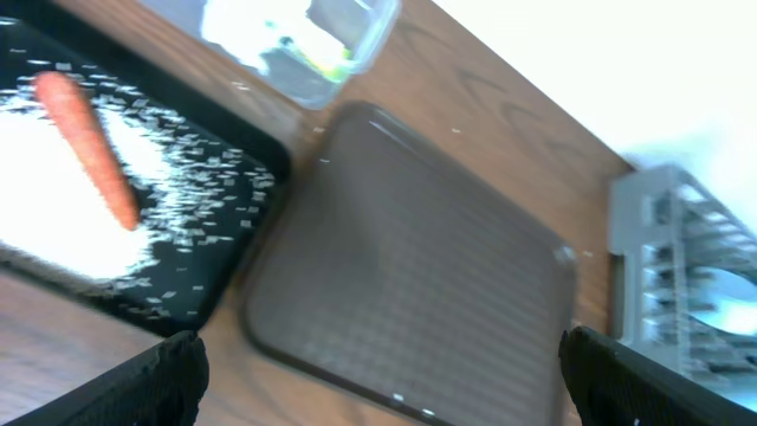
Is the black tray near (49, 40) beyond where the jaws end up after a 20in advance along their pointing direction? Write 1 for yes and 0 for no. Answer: 0
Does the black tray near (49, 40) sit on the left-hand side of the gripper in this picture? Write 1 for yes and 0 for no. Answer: 1
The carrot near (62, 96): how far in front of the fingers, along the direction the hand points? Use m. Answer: 0.223m
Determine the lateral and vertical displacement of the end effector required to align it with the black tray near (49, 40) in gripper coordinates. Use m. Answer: Left: 0.276m and up: 0.062m
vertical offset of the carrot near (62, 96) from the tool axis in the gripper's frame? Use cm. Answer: Up: 2.6cm
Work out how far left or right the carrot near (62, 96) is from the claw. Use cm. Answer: Left: 23.9cm
